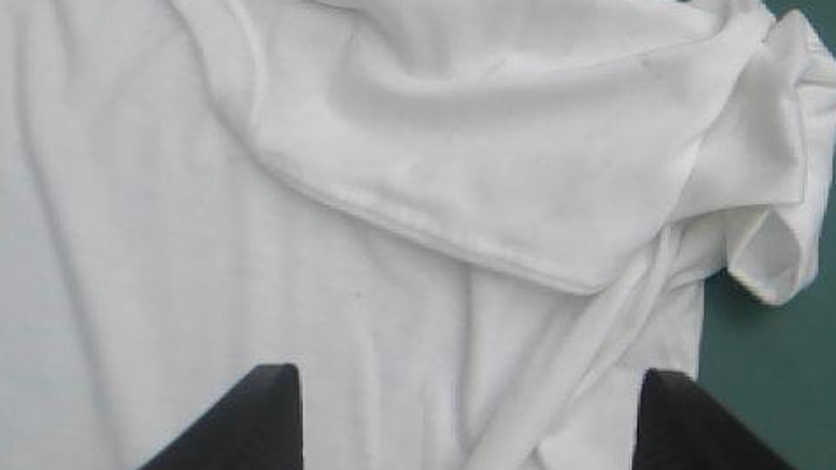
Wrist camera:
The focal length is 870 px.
What left-right shift would put the TCP in line with the T-shirt at (217, 136)?
Roughly 0.105 meters left.
